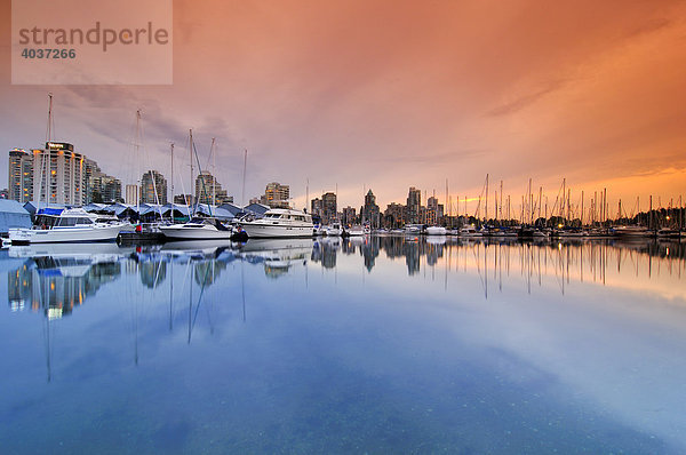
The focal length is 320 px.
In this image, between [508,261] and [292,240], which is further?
[292,240]

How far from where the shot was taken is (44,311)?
8.47 meters

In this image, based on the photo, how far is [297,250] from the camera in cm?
3000

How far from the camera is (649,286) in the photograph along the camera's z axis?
13.3 metres

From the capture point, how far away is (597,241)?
5656 cm

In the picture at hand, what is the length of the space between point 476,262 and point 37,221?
164 feet

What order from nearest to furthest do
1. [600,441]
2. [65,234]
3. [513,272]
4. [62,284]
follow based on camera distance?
[600,441] < [62,284] < [513,272] < [65,234]

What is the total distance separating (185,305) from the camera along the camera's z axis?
923 centimetres

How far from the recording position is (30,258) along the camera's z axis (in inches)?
790

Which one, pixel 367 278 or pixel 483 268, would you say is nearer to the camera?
pixel 367 278

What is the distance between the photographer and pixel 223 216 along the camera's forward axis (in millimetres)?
68438

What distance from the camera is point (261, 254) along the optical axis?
25.3 m

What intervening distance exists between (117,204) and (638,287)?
7598 centimetres

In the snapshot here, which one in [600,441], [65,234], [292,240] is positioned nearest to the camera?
[600,441]

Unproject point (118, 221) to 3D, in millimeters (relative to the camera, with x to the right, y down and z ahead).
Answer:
(-28939, -810, 41219)

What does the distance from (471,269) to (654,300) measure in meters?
8.39

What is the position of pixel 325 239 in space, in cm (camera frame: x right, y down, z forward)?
(-361, 245, 6525)

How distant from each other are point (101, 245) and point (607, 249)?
5482 centimetres

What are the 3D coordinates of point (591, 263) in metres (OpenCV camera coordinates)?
(16.85, 2.44, 21.69)

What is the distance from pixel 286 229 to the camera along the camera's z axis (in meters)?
48.3

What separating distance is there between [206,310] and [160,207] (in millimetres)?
59796

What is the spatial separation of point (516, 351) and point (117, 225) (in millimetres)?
42251
